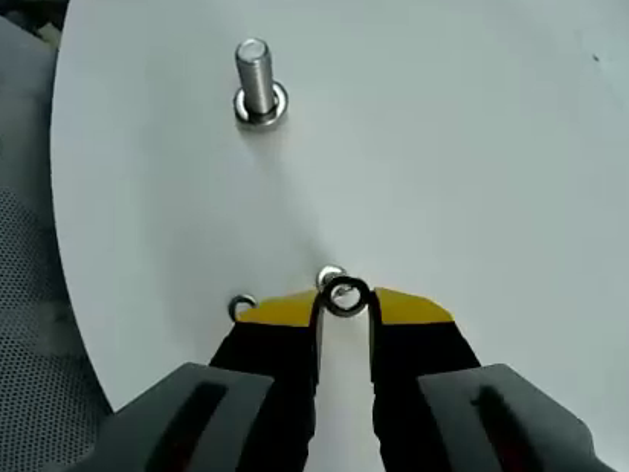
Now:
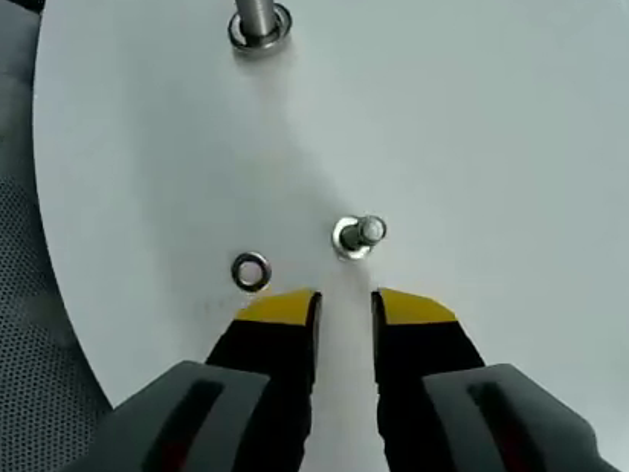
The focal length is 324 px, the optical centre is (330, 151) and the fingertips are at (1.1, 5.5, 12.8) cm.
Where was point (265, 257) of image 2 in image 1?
[257, 298]
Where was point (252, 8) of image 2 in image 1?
[255, 91]
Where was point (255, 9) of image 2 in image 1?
[258, 93]
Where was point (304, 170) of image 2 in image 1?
[299, 229]
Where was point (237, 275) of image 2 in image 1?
[233, 312]
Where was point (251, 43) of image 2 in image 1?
[253, 119]
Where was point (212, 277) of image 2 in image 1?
[211, 312]
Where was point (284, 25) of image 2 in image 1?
[282, 102]
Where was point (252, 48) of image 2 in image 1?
[254, 123]
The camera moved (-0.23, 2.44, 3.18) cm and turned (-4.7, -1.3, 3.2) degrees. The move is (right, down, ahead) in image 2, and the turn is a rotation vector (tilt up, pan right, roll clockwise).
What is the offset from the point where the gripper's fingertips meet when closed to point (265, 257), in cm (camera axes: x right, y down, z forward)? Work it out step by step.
In image 1: (257, 298)
Lens distortion: too large to triangulate
Estimated depth ≈ 14.9 cm
Right of the camera ≈ -3.2 cm
Down from the camera ≈ 5.2 cm
Offset = (right, down, depth) - fingertips = (-3.2, 5.2, 14.9) - (1.1, 5.5, 12.8) = (-4.3, -0.3, 2.1) cm
Between the fingers? no
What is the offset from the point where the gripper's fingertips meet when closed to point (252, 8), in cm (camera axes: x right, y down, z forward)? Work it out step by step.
In image 1: (255, 91)
Lens distortion: too large to triangulate
Estimated depth ≈ 15.0 cm
Right of the camera ≈ -4.0 cm
Down from the camera ≈ -7.3 cm
Offset = (right, down, depth) - fingertips = (-4.0, -7.3, 15.0) - (1.1, 5.5, 12.8) = (-5.1, -12.8, 2.2) cm
Between the fingers? no
